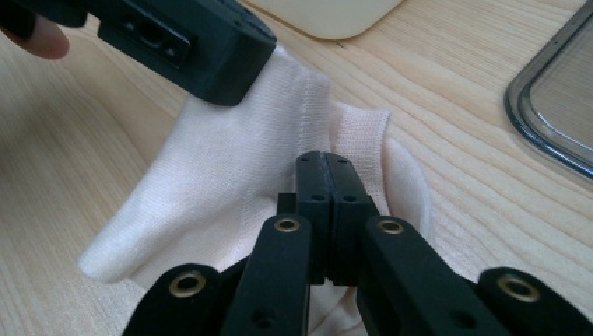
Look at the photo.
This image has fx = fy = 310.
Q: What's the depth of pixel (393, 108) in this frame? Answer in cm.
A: 14.5 cm
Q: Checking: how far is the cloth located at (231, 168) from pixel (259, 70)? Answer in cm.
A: 3.2 cm
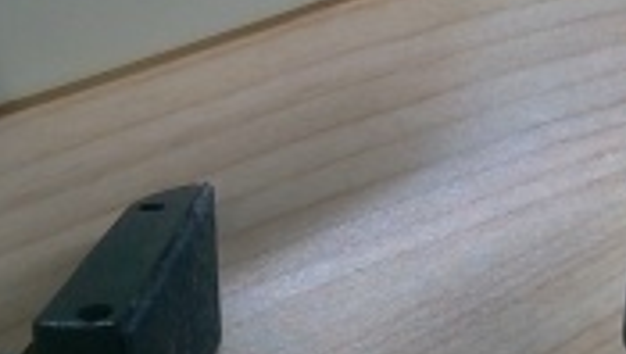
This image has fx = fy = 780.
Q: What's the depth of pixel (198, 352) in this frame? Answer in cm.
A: 8.4 cm
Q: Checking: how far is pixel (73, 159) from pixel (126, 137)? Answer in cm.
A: 0.9 cm
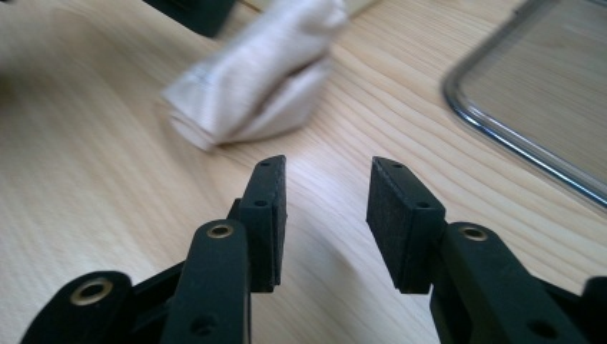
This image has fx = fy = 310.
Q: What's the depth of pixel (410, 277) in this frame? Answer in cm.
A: 7.8 cm
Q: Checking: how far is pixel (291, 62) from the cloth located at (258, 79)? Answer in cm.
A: 1.7 cm
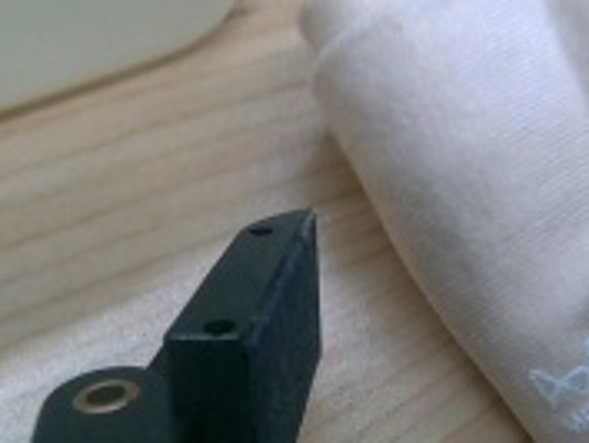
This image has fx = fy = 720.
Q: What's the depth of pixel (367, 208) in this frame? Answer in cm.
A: 13.2 cm
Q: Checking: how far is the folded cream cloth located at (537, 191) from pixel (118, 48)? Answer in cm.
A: 7.8 cm
